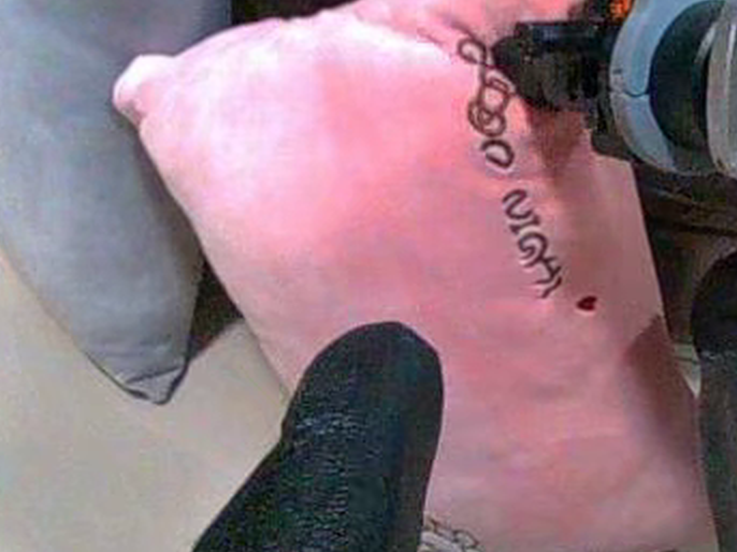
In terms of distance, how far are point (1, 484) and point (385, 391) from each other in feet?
2.096

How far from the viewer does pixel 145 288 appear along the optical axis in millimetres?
618

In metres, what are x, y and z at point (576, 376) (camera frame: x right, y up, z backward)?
(0.107, -0.052, -0.435)

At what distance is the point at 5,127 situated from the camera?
0.558 meters

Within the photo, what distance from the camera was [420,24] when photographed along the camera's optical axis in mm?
384

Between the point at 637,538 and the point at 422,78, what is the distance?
30.7 cm

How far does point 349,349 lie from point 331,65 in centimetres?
32.7

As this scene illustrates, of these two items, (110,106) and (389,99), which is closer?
(389,99)

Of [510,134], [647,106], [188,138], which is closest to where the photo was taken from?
[647,106]

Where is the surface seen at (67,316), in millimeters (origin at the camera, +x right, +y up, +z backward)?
(-210, -30, -656)

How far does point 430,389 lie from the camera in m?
0.092

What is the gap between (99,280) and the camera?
2.005 ft

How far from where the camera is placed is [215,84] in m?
0.442

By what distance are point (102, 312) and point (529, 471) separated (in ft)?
1.065

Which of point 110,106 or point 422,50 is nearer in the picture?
point 422,50

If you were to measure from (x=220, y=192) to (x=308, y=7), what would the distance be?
0.460 feet

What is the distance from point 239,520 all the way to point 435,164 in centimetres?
33.0

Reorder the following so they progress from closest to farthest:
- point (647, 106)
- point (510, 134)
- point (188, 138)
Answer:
point (647, 106) < point (510, 134) < point (188, 138)

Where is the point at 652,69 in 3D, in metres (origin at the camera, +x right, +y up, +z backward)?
(0.088, 0.064, -0.263)

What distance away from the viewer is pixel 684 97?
256 millimetres

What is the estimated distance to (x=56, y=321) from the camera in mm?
678

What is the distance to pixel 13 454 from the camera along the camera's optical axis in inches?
26.12

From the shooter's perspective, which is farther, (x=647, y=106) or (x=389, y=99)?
(x=389, y=99)
